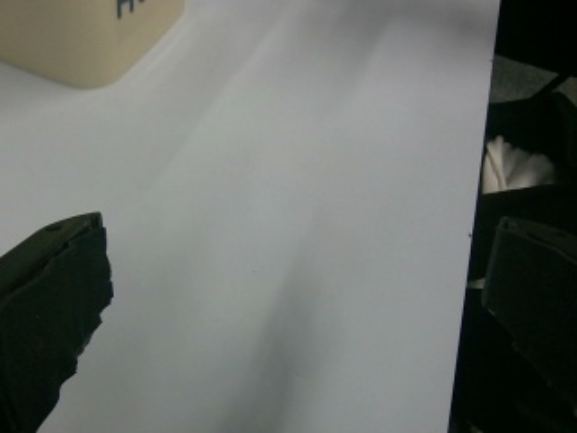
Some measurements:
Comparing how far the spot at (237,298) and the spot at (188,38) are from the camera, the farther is the spot at (188,38).
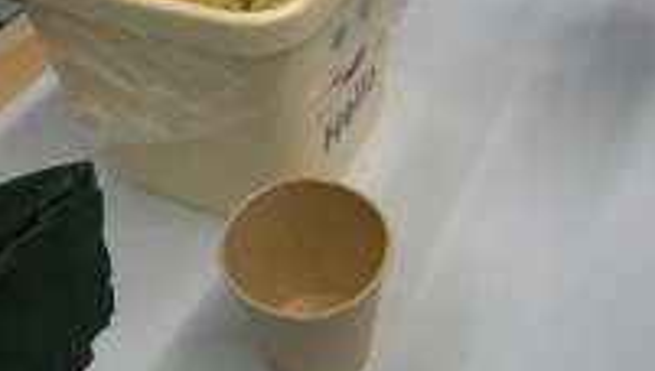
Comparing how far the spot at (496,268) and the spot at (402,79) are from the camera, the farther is the spot at (402,79).
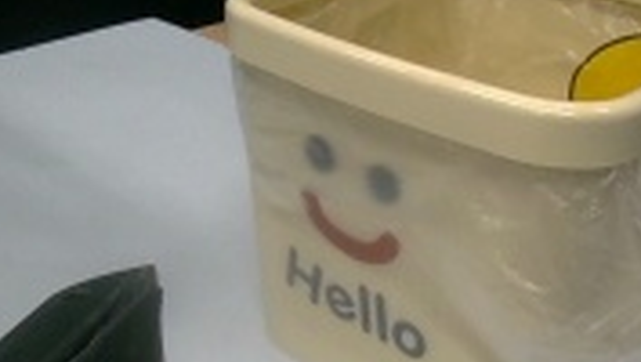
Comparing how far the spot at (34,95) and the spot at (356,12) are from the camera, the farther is the spot at (34,95).
